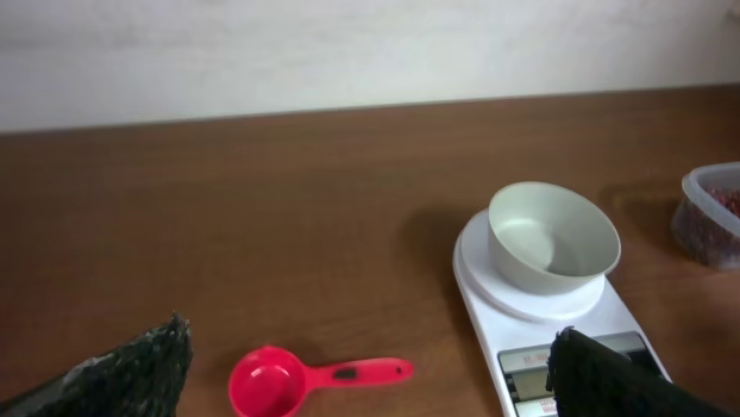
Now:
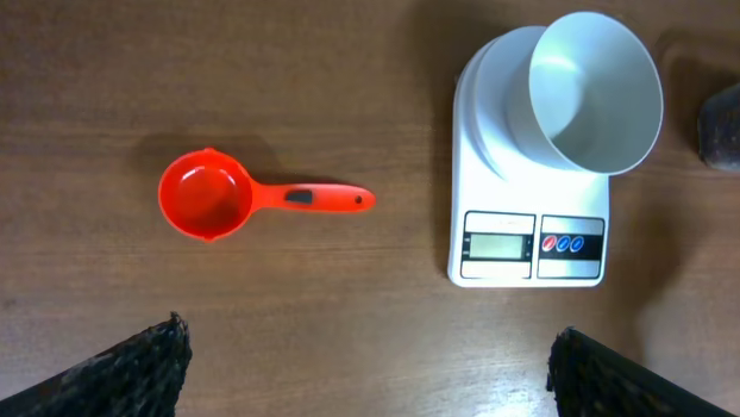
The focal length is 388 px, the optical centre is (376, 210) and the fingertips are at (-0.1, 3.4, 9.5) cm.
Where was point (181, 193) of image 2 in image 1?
[247, 390]
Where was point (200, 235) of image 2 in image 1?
out of view
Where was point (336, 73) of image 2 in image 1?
[356, 279]
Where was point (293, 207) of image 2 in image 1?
[341, 384]
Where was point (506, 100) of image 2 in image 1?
[493, 259]
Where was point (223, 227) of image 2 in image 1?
[283, 412]
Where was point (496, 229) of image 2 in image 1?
[534, 364]
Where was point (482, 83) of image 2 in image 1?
[468, 253]
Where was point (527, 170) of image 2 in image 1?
[536, 304]
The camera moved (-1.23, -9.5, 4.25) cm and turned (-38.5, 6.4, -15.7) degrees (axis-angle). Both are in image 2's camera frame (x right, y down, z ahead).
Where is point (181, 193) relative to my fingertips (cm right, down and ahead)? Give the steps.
Match in image 1: (247, 390)
Lens distortion: small
Without the rotation = (247, 390) rotated by (38.5, -6.4, 15.7) degrees = (194, 72)
Parallax in y = 72 - 193 = -121 px
Pixels from centre = 72 - 210 = -138 px
Depth = (focal length * move down - pixels from centre * move ahead) / parallax = (388 * (-9.5) - (-138) * 4.25) / (-121) = (-3686 - (-586.5)) / (-121) = -3099.5 / (-121) = 25.6 cm
Right of the camera = (x - centre x) * depth / focal length = (181 - 376) * 25.6 / 388 = -12.9 cm
Down from the camera = (y - centre y) * depth / focal length = (193 - 210) * 25.6 / 388 = -1.1 cm
From the fingertips = (right, down, depth) - fingertips = (-12.9, -1.1, 25.6) - (-0.1, 3.4, 9.5) = (-12.8, -4.5, 16.1) cm
Would the fingertips close on that exact spot? no
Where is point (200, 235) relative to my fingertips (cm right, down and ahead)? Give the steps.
Match in image 1: out of view, so can't triangulate
Depth by eye ~ 25.6 cm
Right of the camera = (x - centre x) * depth / focal length = (200 - 376) * 25.6 / 388 = -11.6 cm
Down from the camera = (y - centre y) * depth / focal length = (235 - 210) * 25.6 / 388 = 1.6 cm
From the fingertips = (right, down, depth) - fingertips = (-11.6, 1.6, 25.6) - (-0.1, 3.4, 9.5) = (-11.5, -1.8, 16.1) cm
Would the fingertips close on that exact spot? no
